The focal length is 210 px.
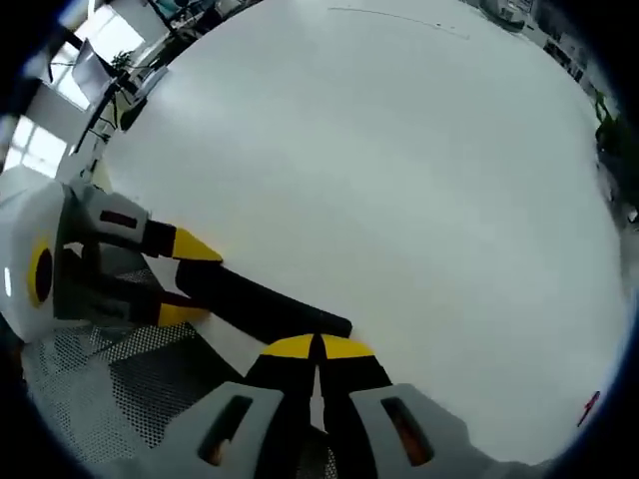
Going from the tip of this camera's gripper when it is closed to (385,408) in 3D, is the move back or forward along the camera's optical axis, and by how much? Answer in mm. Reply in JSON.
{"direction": "back", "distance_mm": 80}

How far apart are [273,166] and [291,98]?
8.7cm

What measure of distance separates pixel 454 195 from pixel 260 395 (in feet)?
0.549

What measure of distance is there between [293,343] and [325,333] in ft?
0.140

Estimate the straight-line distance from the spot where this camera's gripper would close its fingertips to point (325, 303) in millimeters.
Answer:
16

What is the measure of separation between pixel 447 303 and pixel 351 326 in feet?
0.225

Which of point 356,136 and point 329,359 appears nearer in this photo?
point 329,359

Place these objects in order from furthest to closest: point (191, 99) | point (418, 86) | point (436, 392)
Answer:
point (191, 99), point (418, 86), point (436, 392)

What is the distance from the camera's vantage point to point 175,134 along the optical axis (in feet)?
0.716

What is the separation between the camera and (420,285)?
12.7 cm

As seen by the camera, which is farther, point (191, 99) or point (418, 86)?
point (191, 99)

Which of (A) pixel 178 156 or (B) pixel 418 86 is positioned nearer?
(B) pixel 418 86

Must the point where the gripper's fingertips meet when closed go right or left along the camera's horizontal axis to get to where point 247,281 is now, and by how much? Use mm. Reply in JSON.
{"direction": "left", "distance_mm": 64}

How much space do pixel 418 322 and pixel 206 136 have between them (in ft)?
0.902

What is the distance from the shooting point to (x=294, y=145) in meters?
0.168

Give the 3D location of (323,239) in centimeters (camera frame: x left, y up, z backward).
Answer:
(-0.4, 0.0, -14.7)

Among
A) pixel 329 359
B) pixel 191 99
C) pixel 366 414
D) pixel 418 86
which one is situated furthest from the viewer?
pixel 191 99

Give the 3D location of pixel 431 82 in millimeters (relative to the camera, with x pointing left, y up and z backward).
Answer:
(-123, 170, -155)

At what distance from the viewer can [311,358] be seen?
0.078 m

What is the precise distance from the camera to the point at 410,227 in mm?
136

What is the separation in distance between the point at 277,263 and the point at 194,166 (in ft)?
0.490

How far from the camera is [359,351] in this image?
0.264 feet

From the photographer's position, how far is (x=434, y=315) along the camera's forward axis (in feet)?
0.395

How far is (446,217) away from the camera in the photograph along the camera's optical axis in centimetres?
13.1

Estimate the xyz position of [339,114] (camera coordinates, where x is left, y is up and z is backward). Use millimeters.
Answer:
(-19, 113, -166)

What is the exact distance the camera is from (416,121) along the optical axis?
150mm

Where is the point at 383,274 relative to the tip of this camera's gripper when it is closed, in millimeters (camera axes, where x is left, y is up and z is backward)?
(-32, 32, -6)
